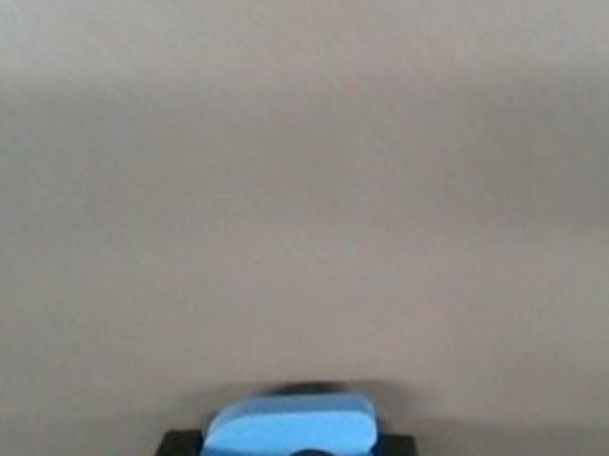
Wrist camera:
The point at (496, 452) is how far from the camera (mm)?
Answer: approximately 167 mm
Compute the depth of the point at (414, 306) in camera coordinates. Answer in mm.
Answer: approximately 162 mm
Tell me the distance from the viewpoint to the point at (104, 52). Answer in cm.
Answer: approximately 15.7 cm
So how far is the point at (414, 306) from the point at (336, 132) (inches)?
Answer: approximately 1.5 in
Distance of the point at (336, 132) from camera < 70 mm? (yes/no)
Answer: no
